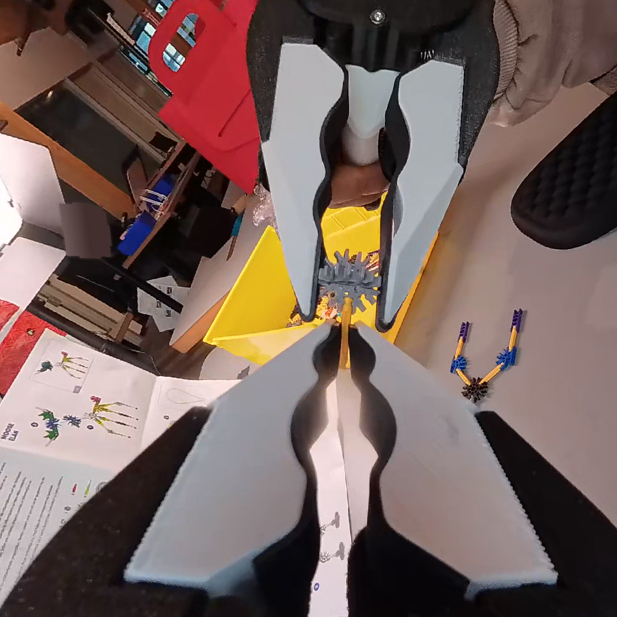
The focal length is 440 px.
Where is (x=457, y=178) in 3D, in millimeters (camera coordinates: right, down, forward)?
(55, -46, 165)

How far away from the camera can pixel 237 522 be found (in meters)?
0.069

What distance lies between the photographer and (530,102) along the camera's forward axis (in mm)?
308

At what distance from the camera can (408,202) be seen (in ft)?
0.524

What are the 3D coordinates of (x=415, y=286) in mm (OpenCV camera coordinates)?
(123, -22, 501)

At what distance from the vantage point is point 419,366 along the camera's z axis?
10.8 cm

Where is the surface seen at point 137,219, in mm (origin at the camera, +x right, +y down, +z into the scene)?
(-1152, -578, 3317)

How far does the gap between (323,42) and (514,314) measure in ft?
0.875

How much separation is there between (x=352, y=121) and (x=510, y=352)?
230 mm

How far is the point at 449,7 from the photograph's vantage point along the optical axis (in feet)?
0.589

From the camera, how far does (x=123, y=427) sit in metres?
0.539

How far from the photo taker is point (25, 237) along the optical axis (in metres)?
0.760

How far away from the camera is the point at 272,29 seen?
18.3 cm

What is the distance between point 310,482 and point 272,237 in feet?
2.169

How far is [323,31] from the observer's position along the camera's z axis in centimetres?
19.1
